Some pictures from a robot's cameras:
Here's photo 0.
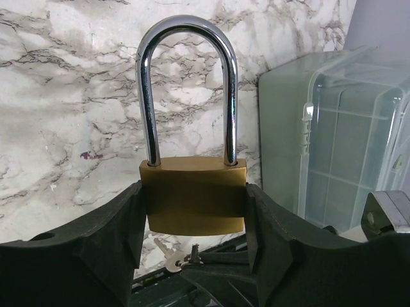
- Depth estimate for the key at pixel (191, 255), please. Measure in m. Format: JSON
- {"value_m": 0.211}
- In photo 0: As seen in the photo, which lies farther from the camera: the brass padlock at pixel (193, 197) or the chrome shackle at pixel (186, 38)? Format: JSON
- {"value": "chrome shackle"}
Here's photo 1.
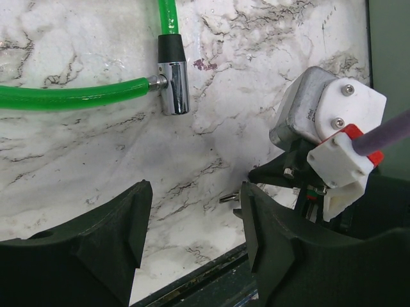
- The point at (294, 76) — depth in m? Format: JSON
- {"value_m": 0.298}
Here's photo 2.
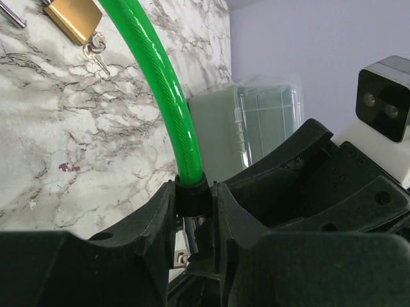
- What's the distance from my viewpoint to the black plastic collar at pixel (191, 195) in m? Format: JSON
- {"value_m": 0.131}
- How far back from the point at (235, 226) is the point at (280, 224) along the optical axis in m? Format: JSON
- {"value_m": 0.099}
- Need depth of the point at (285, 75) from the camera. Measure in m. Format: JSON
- {"value_m": 0.550}
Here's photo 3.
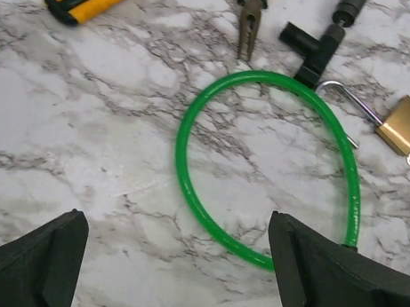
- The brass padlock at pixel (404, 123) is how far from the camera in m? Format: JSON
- {"value_m": 0.394}
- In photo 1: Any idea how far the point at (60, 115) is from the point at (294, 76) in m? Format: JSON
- {"value_m": 0.251}
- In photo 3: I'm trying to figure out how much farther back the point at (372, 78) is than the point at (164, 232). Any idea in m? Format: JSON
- {"value_m": 0.079}
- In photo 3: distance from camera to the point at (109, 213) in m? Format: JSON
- {"value_m": 0.331}
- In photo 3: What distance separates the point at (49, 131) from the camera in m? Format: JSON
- {"value_m": 0.335}
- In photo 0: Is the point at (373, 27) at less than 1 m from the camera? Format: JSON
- {"value": true}
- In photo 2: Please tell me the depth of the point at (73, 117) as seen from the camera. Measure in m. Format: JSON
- {"value_m": 0.273}
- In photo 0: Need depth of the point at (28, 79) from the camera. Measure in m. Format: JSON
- {"value_m": 0.227}
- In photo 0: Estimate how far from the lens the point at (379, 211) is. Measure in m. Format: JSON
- {"value_m": 0.179}
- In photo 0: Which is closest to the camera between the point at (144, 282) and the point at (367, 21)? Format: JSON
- {"value": "point at (144, 282)"}
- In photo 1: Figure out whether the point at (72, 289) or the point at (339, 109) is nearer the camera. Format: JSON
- {"value": "point at (72, 289)"}
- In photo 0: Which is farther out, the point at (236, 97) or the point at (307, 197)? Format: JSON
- {"value": "point at (307, 197)"}
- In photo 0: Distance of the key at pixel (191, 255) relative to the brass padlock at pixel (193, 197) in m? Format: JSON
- {"value_m": 0.096}
